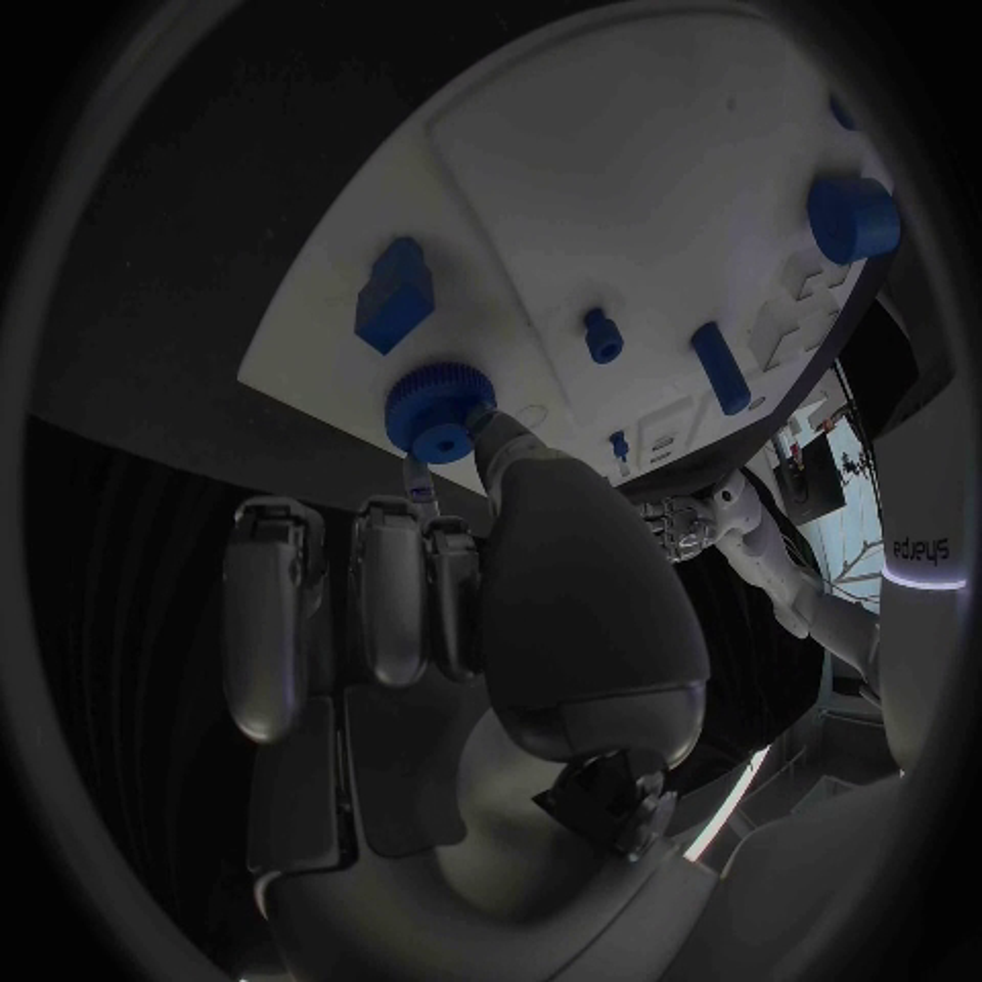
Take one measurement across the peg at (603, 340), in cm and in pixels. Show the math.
Real size ≈ 1.8 cm
Opposite edges: (593, 308), (610, 360)
Size in pixels = sqrt((610 - 593)^2 + (360 - 308)^2) = 55 px
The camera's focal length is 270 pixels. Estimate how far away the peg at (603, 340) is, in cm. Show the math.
Depth = focal length * real size / size in pixels = 270 * 1.8 / 55 = 8.8 cm
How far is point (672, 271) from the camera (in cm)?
7.9
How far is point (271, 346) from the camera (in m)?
0.088
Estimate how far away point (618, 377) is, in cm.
13.3
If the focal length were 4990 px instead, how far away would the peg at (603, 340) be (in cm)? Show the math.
Depth = focal length * real size / size in pixels = 4990 * 1.8 / 55 = 163.3 cm
